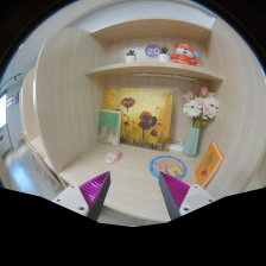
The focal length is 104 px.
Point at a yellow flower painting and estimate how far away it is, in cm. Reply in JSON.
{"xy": [137, 115], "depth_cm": 67.7}
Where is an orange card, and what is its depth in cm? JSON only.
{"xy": [209, 164], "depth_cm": 34.2}
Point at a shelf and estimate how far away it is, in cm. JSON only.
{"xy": [154, 69], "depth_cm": 45.3}
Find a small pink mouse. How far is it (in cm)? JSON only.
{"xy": [114, 156], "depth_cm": 56.6}
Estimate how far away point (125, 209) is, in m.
0.308
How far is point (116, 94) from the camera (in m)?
0.700
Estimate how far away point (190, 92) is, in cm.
47.4
